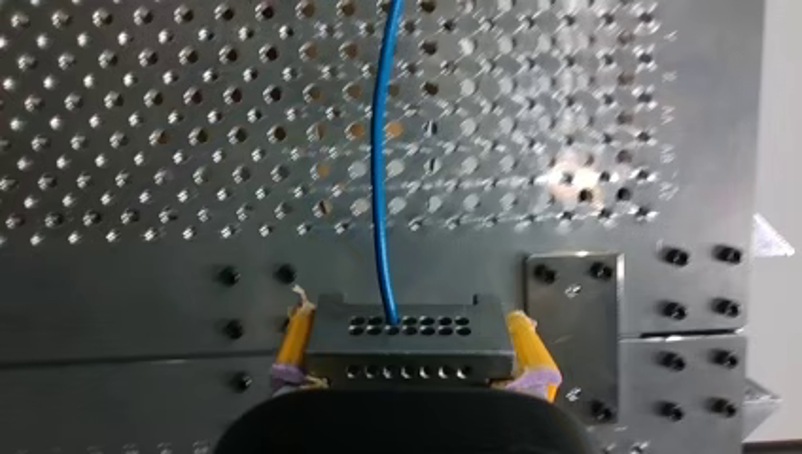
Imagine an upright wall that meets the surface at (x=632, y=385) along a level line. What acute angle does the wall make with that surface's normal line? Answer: ~0°.
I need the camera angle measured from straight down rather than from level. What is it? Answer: ~8°.
